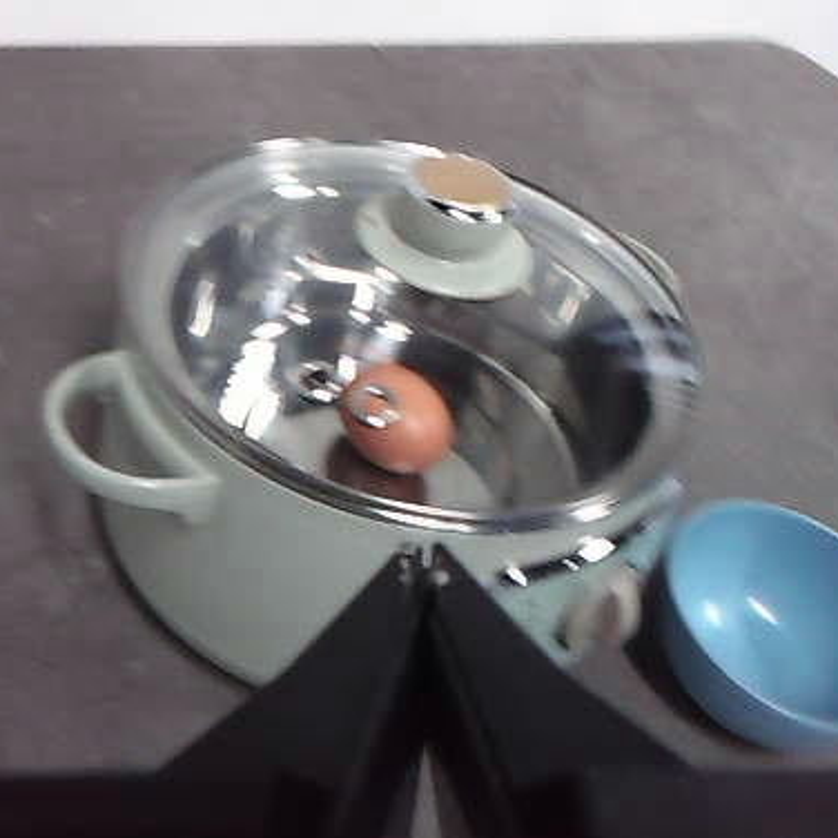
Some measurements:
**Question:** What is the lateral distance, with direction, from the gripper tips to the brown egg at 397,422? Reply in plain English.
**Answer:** I'd say 0.4 inches to the left.

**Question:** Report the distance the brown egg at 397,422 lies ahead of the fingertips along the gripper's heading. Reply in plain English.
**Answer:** 11.5 inches in the pointing direction.

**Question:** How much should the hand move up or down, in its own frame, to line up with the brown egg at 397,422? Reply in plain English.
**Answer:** It's 4.0 inches down in the gripper's frame.

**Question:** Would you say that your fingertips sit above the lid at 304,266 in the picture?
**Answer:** No.

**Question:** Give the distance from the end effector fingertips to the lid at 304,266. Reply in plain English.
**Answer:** The gap is 13.7 inches.

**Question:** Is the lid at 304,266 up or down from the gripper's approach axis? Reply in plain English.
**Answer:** It's down.

